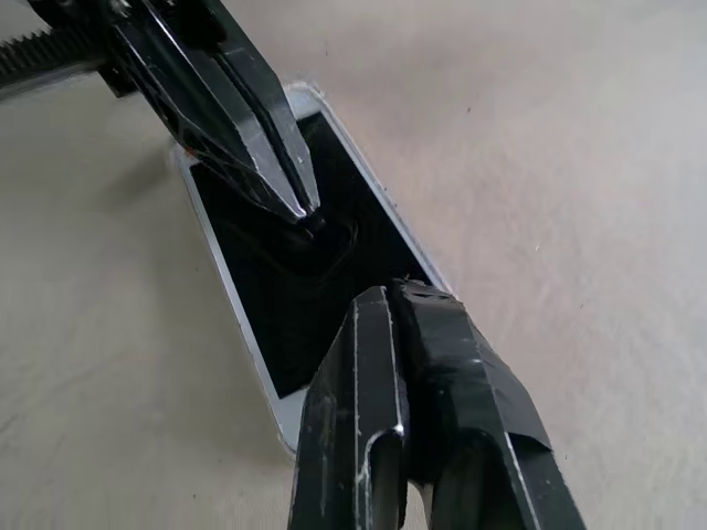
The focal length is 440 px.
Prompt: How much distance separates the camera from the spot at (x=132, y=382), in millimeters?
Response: About 128 millimeters from the camera.

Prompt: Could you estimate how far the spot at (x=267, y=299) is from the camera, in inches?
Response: It's about 5.1 inches away.

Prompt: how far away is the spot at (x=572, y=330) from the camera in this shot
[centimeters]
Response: Its depth is about 12.5 centimeters.

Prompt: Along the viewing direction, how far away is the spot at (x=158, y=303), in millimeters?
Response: It's 137 millimeters away.

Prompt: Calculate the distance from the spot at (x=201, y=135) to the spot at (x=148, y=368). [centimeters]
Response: The distance is about 7.0 centimeters.

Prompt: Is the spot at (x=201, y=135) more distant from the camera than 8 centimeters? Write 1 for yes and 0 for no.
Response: 1

